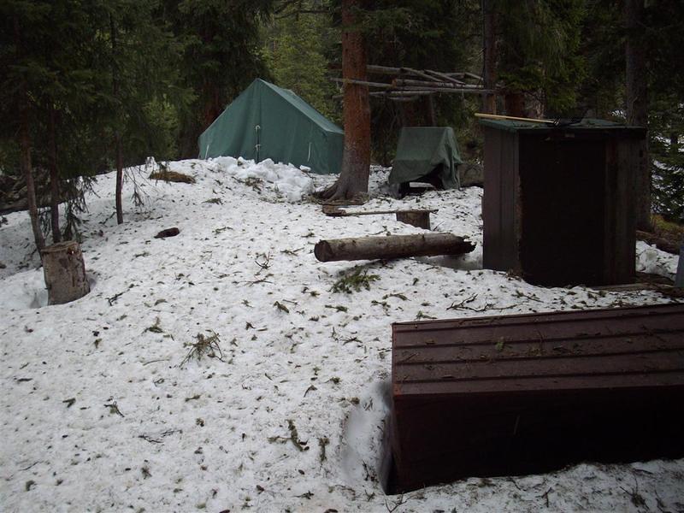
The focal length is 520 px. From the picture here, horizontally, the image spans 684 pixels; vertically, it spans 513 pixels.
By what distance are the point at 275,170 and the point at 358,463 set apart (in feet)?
38.2

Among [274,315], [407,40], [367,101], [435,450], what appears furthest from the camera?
[407,40]

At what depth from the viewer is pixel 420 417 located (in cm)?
299

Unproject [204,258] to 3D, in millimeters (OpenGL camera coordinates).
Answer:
(-1859, -29, -7070)

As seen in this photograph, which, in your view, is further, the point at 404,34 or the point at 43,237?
the point at 404,34

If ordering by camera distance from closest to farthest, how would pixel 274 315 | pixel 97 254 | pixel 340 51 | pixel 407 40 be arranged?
1. pixel 274 315
2. pixel 97 254
3. pixel 407 40
4. pixel 340 51

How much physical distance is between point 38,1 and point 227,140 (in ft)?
28.6

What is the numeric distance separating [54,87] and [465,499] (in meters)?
7.36

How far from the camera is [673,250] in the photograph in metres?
8.77

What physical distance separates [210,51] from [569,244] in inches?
567

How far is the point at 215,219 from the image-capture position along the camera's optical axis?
30.5 ft

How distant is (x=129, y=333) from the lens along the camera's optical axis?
5160mm

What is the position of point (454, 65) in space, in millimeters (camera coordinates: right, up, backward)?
(3547, 6028, -16469)

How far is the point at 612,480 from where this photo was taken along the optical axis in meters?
2.77

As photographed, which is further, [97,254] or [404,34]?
[404,34]

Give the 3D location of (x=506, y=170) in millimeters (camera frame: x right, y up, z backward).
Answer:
(1973, 1030, -6258)

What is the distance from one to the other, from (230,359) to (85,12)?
611cm

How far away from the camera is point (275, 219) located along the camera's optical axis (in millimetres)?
9430

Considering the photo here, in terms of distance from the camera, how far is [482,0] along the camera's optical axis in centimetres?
1149

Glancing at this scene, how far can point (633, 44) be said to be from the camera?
10586 mm

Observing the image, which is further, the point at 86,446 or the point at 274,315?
the point at 274,315

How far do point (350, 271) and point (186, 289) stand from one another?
1946mm

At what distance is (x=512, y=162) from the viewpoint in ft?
19.9
